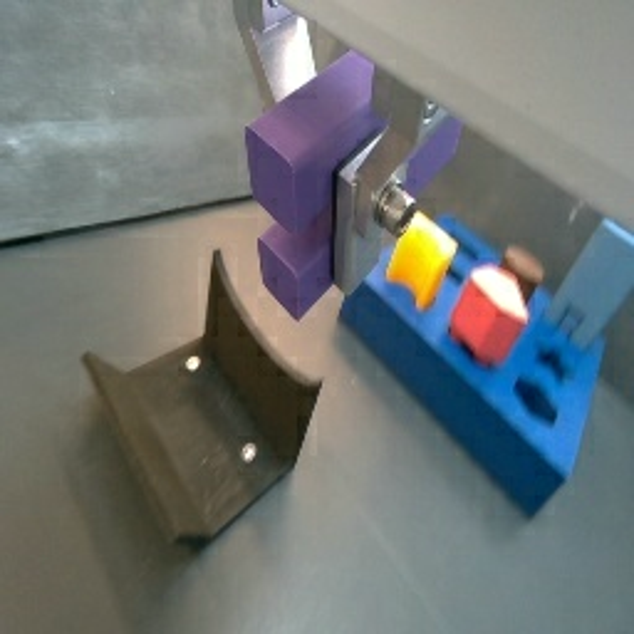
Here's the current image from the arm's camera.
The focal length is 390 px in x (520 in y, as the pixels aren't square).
farther one between the blue board seen at (496, 397) and the point at (115, 427)	blue board seen at (496, 397)
distance from the blue board seen at (496, 397) to the point at (474, 402) (mm)	19
the point at (607, 474) vs the fixture seen at (204, 409) depth delta (mm)	103
camera-to-point at (127, 563) distance (mm)	228
foreground pick, the point at (474, 402) vs the point at (184, 558)	point at (184, 558)
